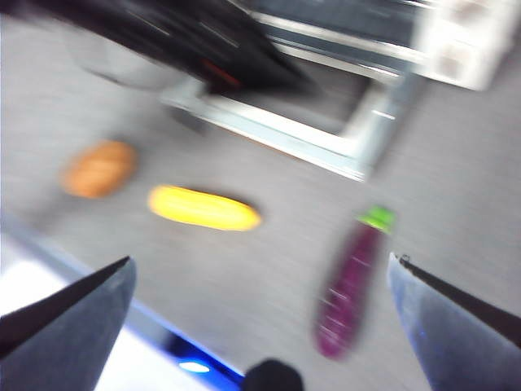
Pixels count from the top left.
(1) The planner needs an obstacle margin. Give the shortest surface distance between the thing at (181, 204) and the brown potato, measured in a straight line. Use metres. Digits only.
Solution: 0.036
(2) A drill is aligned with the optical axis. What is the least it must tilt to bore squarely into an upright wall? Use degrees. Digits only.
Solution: 66
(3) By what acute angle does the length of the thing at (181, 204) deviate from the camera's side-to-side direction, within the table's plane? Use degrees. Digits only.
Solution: 19
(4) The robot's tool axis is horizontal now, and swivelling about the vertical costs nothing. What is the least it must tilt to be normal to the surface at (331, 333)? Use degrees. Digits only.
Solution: 82
